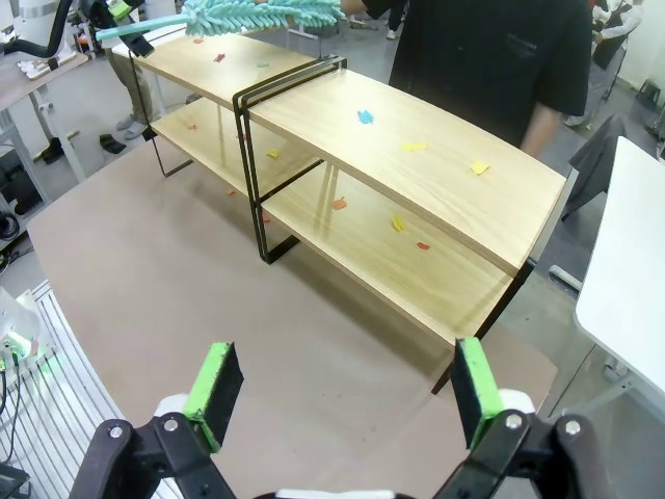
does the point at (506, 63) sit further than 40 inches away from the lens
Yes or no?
no

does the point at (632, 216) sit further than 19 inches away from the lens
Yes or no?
yes

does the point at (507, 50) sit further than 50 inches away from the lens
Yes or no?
no

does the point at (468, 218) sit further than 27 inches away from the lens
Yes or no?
no

